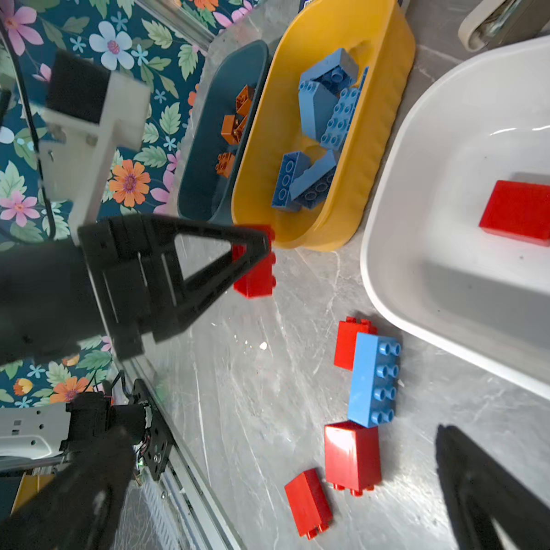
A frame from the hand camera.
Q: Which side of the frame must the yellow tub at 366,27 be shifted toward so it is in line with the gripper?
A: left
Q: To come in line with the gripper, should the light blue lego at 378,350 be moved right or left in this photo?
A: left
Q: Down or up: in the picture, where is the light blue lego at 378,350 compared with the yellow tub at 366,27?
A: down
